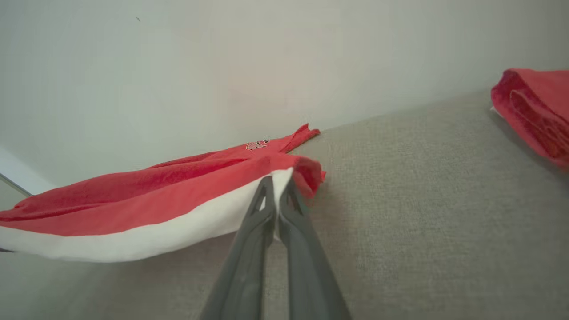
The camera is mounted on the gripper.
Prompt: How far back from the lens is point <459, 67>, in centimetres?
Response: 34.5 centimetres

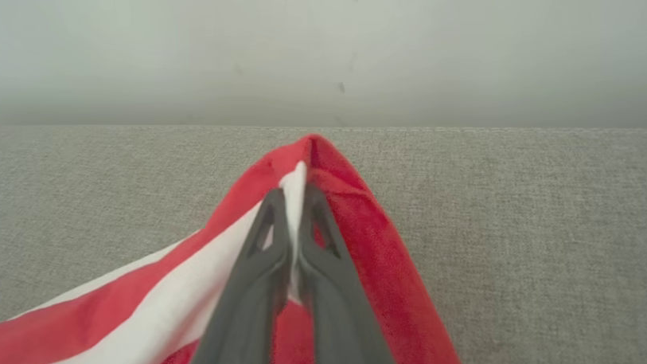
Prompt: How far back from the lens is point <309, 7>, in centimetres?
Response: 29.3 centimetres

